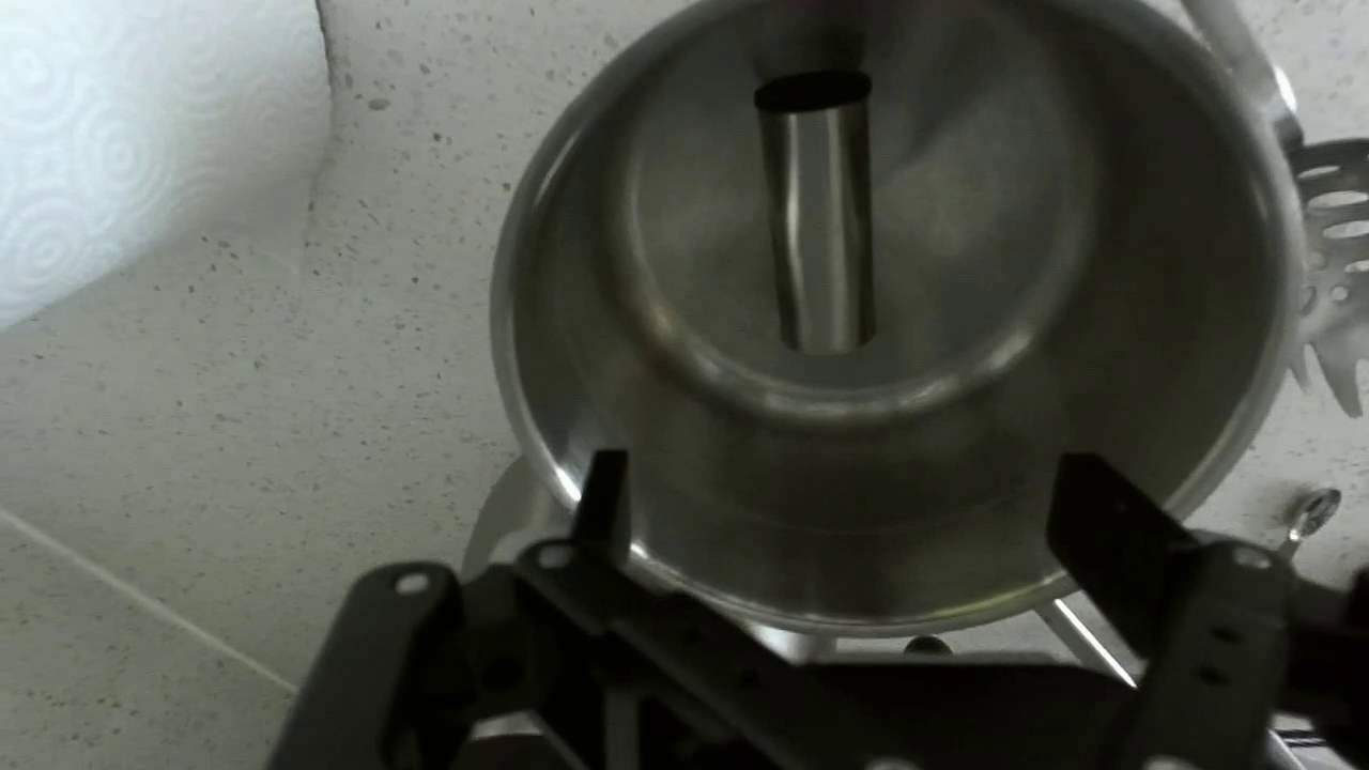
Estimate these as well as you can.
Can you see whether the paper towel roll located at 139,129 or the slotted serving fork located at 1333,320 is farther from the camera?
The slotted serving fork

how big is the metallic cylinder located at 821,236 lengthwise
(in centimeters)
8.5 centimeters

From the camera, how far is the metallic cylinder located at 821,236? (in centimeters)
23.4 centimeters

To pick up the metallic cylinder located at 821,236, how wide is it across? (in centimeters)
2.9 centimeters

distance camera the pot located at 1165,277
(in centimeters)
20.2 centimeters

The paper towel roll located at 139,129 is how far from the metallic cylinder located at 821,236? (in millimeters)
176 millimeters

